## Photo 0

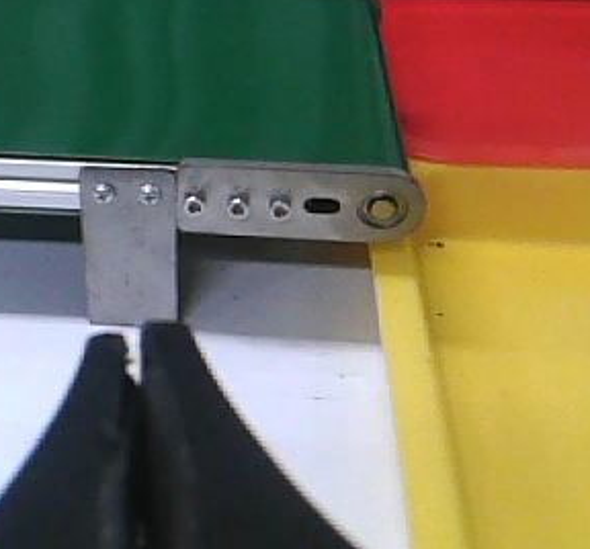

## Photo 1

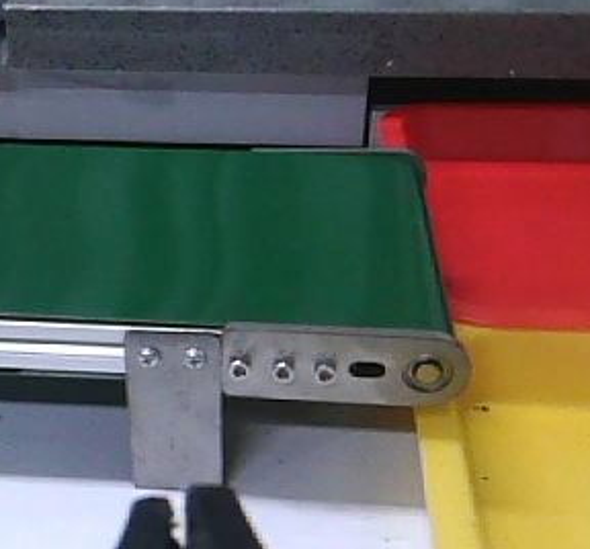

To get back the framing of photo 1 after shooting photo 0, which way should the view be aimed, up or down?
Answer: up
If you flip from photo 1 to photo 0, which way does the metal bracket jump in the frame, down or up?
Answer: up
